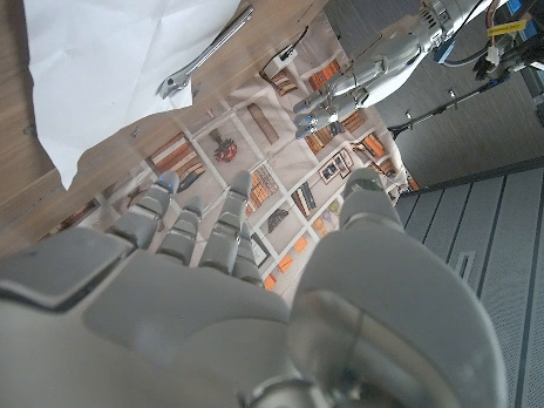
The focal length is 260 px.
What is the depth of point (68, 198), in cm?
52.4
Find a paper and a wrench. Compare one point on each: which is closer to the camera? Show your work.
Paper: pixel (110, 56), depth ~ 25.2 cm
Wrench: pixel (211, 51), depth ~ 42.7 cm
Depths: 25.2 < 42.7
Closer to the camera: paper
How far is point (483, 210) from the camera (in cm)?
180.8
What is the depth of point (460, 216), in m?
1.908
